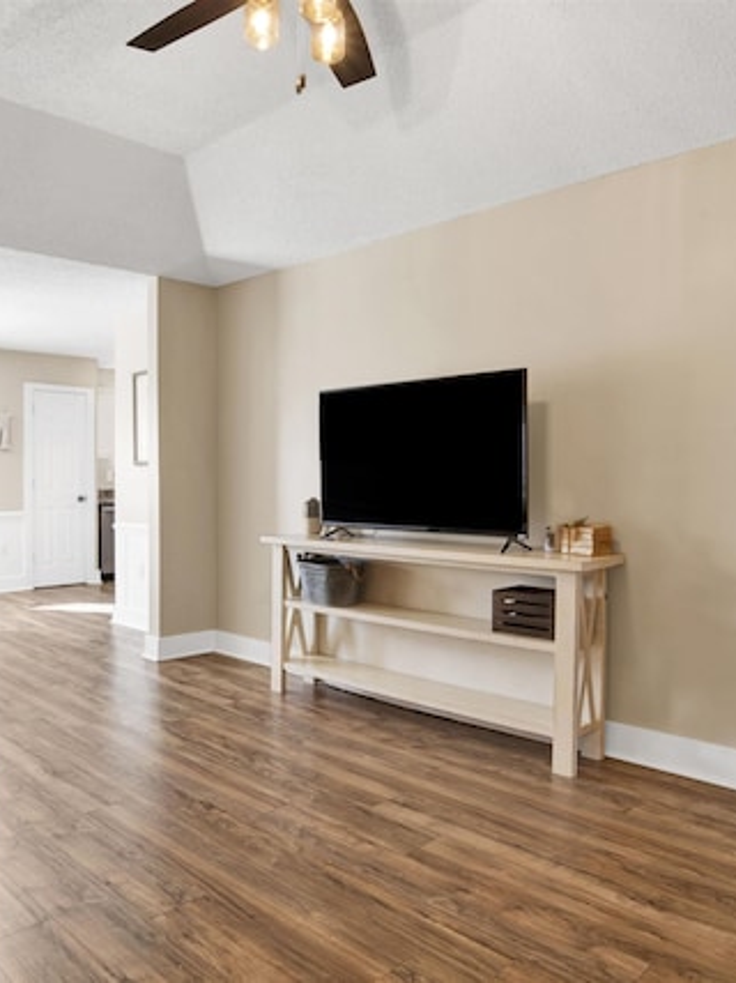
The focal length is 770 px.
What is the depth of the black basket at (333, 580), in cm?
404.3
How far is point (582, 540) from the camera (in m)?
3.139
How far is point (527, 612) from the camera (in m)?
3.240
